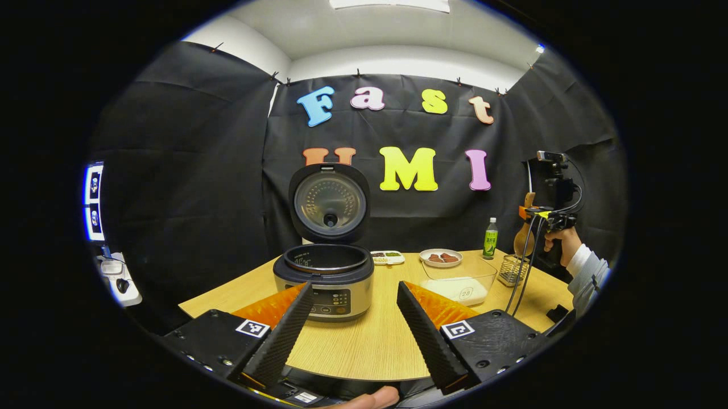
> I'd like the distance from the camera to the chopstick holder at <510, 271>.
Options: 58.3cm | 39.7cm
39.7cm
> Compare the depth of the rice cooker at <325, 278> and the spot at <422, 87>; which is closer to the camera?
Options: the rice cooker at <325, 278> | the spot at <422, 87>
the rice cooker at <325, 278>
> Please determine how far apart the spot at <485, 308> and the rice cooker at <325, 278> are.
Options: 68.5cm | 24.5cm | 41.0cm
41.0cm
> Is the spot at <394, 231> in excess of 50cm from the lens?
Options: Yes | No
Yes
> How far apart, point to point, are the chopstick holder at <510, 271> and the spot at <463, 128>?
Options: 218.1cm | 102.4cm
102.4cm
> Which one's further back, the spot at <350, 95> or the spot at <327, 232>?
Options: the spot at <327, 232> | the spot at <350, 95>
the spot at <350, 95>
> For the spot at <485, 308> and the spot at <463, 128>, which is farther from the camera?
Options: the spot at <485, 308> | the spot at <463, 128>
the spot at <463, 128>
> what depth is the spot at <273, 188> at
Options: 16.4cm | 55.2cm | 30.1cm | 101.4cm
101.4cm
